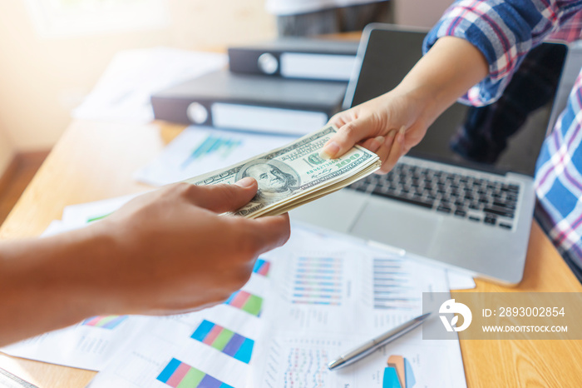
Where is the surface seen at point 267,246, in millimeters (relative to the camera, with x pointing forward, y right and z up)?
(371, -23, -51)

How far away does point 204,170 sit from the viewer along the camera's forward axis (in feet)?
2.60

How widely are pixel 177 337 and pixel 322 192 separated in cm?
26

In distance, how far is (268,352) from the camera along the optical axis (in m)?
0.46

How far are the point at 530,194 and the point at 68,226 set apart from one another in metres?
0.78

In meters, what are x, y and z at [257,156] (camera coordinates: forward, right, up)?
(0.53, -0.05, 0.05)

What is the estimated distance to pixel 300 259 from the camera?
1.93 feet

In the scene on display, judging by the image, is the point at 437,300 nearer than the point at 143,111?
Yes

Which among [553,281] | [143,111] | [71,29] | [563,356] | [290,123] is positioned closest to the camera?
[563,356]

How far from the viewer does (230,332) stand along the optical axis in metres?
0.49

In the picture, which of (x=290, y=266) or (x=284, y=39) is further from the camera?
(x=284, y=39)

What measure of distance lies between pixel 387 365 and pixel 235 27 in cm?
179

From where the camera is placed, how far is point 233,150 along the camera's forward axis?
853 mm

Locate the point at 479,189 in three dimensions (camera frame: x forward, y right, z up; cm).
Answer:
(66, 32, 1)

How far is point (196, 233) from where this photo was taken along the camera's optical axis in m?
0.33

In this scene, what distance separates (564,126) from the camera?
0.64m

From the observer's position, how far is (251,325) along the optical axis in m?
0.50

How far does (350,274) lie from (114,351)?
32 cm

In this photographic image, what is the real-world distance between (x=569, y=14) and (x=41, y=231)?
3.01 feet

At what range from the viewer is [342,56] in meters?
0.89

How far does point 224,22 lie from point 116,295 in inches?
71.0

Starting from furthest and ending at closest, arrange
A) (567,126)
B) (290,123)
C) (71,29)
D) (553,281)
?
1. (71,29)
2. (290,123)
3. (567,126)
4. (553,281)

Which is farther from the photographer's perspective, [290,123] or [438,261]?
[290,123]
